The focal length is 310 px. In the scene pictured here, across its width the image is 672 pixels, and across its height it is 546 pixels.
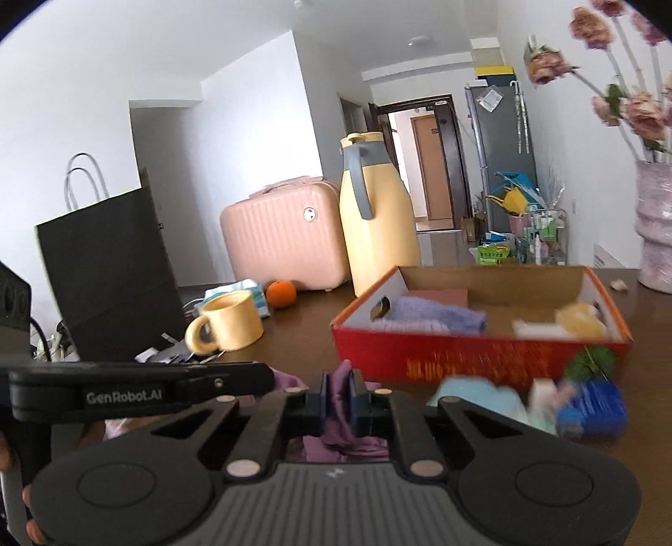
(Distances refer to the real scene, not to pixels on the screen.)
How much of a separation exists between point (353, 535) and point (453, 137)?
15.777ft

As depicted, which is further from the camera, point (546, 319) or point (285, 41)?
point (285, 41)

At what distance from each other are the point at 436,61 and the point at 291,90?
2.326m

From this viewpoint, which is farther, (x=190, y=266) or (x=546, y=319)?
(x=190, y=266)

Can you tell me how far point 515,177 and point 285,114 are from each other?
214.9 centimetres

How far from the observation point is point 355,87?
3443 mm

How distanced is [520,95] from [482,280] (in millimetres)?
2810

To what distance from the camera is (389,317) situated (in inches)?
16.86

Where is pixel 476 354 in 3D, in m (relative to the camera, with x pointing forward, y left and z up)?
(0.272, -0.131, -0.048)

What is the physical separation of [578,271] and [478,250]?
94.61 inches

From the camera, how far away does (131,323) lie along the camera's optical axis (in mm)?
497

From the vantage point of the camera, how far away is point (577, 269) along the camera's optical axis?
0.364 metres

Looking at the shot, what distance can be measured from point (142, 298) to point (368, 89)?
4.737 m

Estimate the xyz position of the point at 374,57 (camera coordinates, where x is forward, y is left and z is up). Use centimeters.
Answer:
(312.5, -47.5, 321.5)

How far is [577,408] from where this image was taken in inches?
7.70

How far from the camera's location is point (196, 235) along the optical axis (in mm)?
3656

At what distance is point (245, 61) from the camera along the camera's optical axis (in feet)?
8.007

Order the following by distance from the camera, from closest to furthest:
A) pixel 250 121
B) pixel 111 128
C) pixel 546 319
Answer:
pixel 546 319, pixel 111 128, pixel 250 121

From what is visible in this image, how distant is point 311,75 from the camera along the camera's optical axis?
98.05 inches

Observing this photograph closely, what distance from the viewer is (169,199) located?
360.9 centimetres

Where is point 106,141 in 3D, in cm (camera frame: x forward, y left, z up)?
(193.7, 207.8, 145.6)

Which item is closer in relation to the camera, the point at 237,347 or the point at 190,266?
the point at 237,347

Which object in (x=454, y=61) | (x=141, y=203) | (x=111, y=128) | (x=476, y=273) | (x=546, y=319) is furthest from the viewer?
(x=454, y=61)
